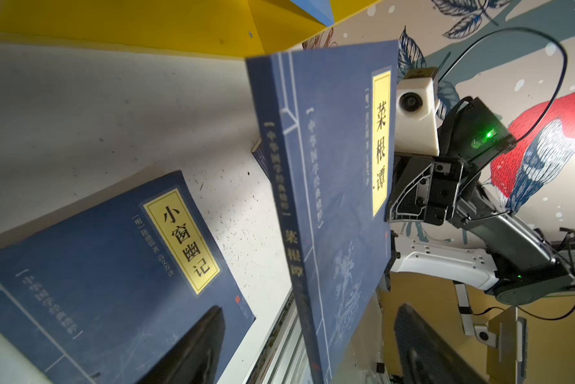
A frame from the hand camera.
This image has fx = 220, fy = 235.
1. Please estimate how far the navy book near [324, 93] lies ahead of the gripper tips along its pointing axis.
Roughly 29 mm.
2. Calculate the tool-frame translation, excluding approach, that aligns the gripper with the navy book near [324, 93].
7 mm to the right / 81 mm up.
